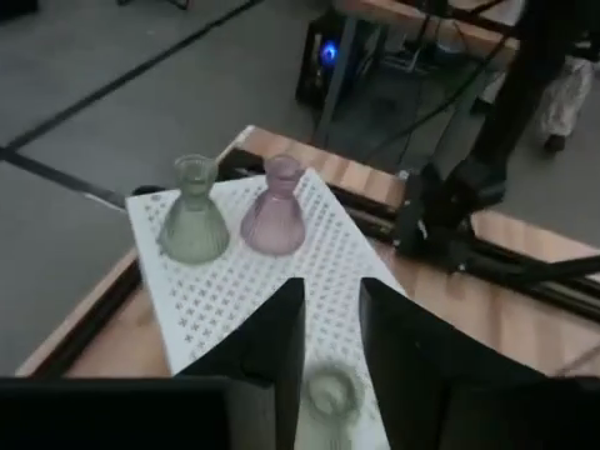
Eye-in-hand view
Pixel (274, 36) and pixel (196, 104) differ in depth, and the closer of them is pixel (196, 104).
The 3D distance between pixel (274, 36) and pixel (94, 136) comes to 1.86 metres.
The estimated depth of pixel (93, 336) from the camera is 0.49 metres.
